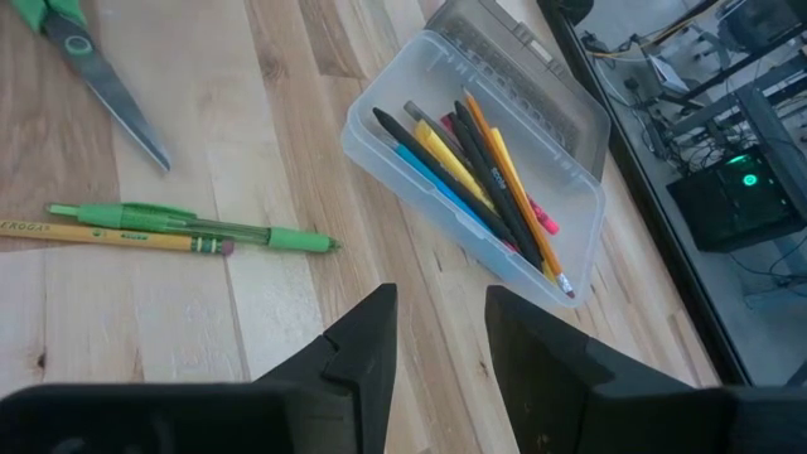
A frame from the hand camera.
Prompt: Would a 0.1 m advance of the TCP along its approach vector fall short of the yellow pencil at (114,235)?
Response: No.

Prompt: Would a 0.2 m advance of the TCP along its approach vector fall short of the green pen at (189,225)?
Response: No.

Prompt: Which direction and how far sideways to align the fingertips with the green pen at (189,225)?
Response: Just about 12.1 cm to the left.

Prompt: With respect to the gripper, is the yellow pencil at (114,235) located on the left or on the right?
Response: Left, no doubt.

